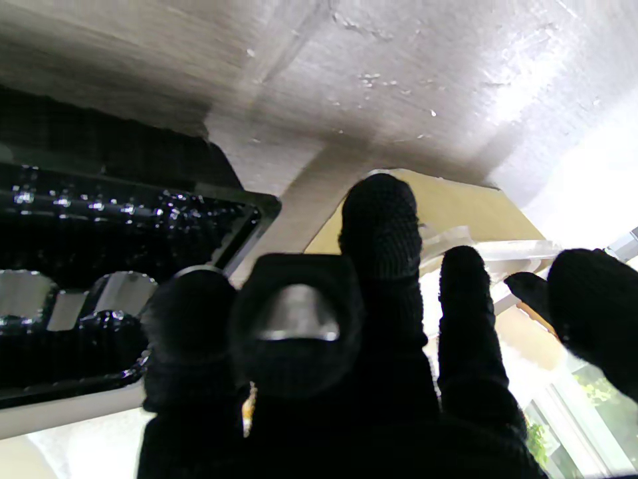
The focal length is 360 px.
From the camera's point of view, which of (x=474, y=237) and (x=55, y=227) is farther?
(x=474, y=237)

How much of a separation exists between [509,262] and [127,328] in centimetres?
21.2

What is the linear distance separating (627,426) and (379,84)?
0.73 metres

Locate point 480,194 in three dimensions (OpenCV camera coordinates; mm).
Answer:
(107, -30, 229)

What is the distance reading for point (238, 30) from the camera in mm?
107

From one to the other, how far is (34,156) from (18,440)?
334mm

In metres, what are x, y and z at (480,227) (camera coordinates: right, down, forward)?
(0.092, -0.007, 0.198)

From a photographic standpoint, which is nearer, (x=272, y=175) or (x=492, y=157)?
(x=272, y=175)

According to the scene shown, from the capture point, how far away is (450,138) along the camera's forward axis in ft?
0.60

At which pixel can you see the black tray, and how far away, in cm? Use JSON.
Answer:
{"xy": [60, 219], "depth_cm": 13.5}

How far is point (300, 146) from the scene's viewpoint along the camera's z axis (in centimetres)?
15.3

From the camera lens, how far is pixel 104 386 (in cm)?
19.5

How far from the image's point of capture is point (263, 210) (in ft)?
0.38

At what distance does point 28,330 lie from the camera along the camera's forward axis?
0.18 metres

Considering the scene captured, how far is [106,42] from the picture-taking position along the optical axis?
10.0 cm

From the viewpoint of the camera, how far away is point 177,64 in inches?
4.35

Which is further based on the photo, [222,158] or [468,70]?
[468,70]

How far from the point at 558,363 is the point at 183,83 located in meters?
0.83
